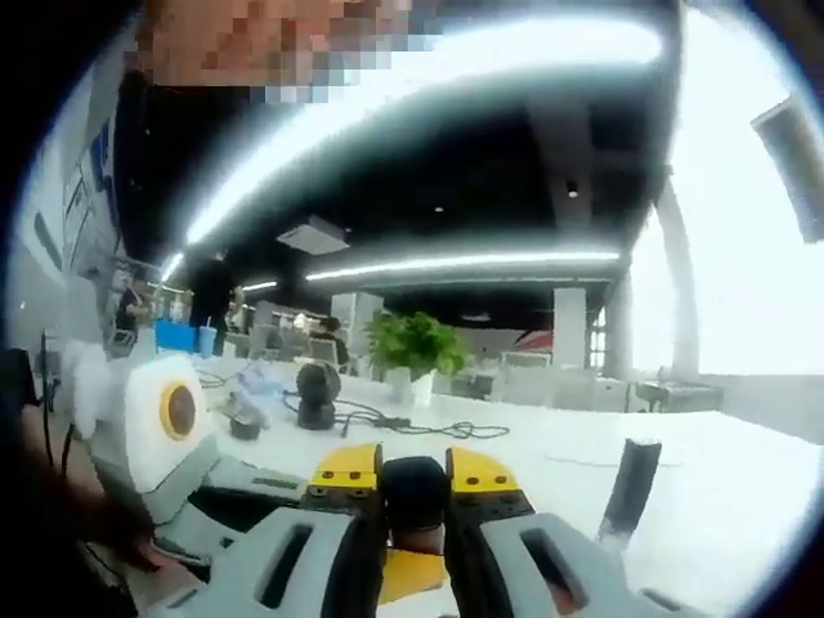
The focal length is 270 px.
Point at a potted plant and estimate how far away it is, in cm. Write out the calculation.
Pixel: (410, 346)
Endpoints: (386, 377), (438, 322)
Size in the image = sqrt((438 - 386)^2 + (377 - 322)^2) = 76 px
Physical size ≈ 24.9 cm
Depth = focal length * physical size / size in the image = 270 * 24.9 / 76 = 88.5 cm
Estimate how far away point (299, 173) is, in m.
2.427
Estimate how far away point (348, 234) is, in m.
3.674
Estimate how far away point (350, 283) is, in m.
4.706
